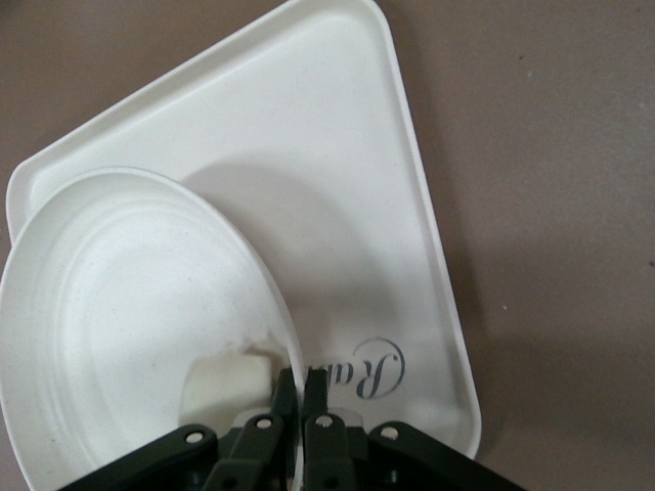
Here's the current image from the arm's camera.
Estimate the true distance between point x=103, y=373 and the tray @ x=338, y=174. Measure in centimeters. Round it.
17
Tell me the distance from the camera to point x=493, y=406. Measure in centimeters. Round it.
16
Does the tray @ x=338, y=174 appear deeper in the image than the plate @ x=114, y=306? Write 1 for yes and 0 for no.
0
Along the viewing direction, how far away is point x=154, y=182? Measure in centimeters. Round it.
17
Compare the depth of point x=103, y=373 and point x=48, y=104; which is closer to the camera?
point x=103, y=373
Roughly how far is the plate @ x=114, y=306 from point x=48, y=104 in the actual scene? Measure in centimeters. Round it.
17
Please estimate how far point x=27, y=364 lies from point x=493, y=406. Measure in centimeters. Round it.
23
Tell me which of point x=211, y=43 and point x=473, y=348 is more distant from the lens.
point x=211, y=43
